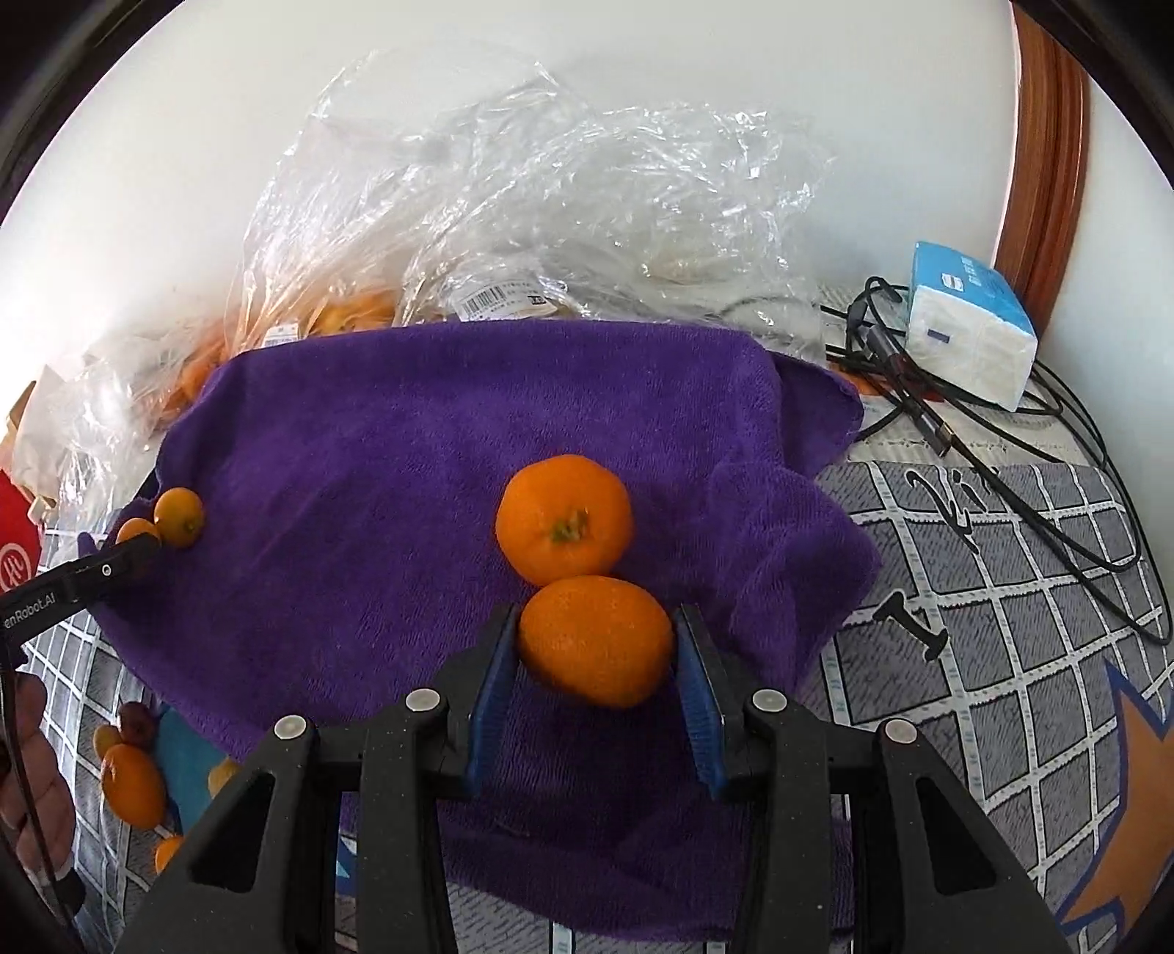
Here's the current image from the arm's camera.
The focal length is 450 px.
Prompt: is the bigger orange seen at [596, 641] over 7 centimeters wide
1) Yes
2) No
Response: 2

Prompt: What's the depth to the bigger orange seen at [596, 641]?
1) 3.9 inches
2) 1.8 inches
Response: 1

